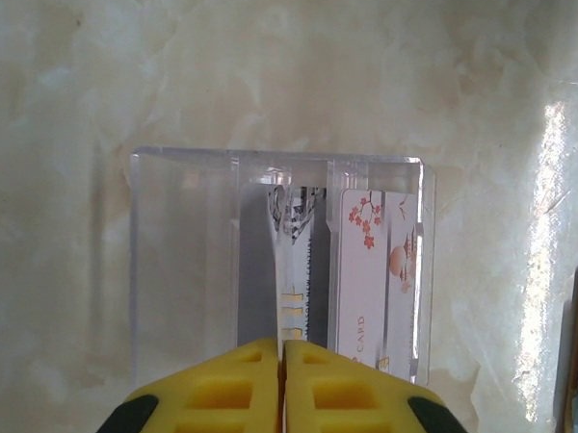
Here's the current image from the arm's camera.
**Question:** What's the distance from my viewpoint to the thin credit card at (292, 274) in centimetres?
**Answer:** roughly 14.4 centimetres

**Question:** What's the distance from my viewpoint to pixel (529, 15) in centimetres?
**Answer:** roughly 17.6 centimetres

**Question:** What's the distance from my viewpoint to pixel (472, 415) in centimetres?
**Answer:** roughly 18.1 centimetres

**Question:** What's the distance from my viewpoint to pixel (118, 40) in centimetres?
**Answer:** roughly 18.8 centimetres

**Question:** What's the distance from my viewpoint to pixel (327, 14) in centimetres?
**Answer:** roughly 18.1 centimetres

